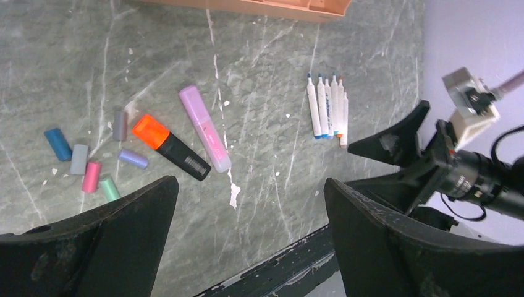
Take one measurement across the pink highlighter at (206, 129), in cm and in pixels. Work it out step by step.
Actual size ≈ 11.9 cm
Endpoints: (185, 87), (226, 170)
Size in pixels = √((226 - 185)² + (170 - 87)²) = 93 px
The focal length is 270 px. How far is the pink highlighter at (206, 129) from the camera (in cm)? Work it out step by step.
Depth = focal length × actual size / size in pixels = 270 × 11.9 / 93 = 34.5 cm
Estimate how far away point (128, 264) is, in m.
0.10
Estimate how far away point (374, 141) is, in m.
0.38
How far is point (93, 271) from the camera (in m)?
0.07
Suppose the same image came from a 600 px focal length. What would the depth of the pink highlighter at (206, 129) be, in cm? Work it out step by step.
Depth = focal length × actual size / size in pixels = 600 × 11.9 / 93 = 76.8 cm
